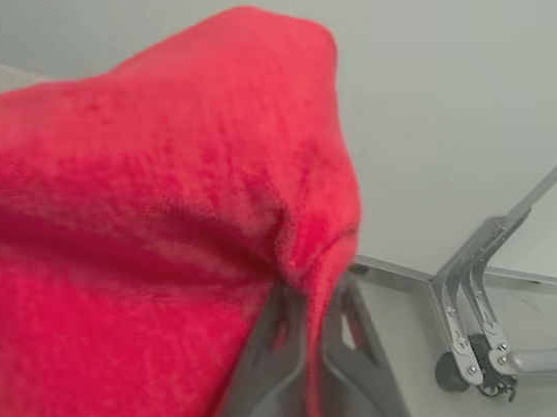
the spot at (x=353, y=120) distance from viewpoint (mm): 677
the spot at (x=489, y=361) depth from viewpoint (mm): 830
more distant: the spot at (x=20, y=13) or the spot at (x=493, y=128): spot at (x=493, y=128)
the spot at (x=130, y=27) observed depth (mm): 578
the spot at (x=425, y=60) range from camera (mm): 628
